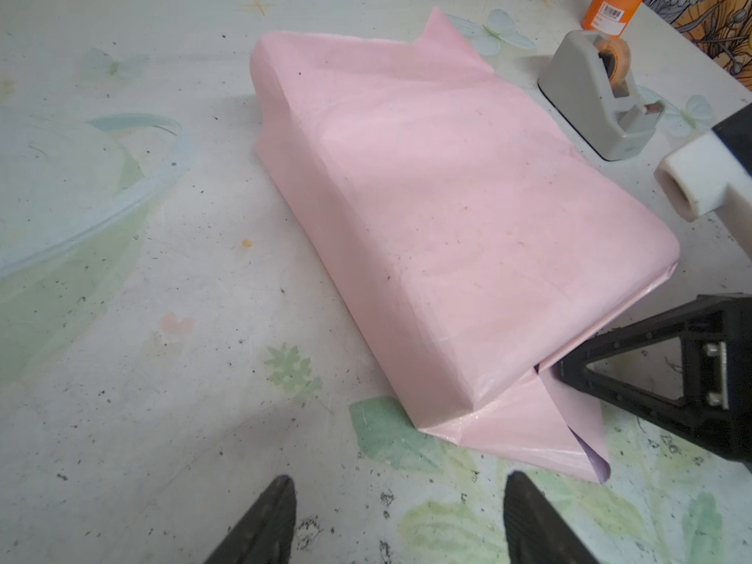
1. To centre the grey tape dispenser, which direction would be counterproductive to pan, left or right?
left
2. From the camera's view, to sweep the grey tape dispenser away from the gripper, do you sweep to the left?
no
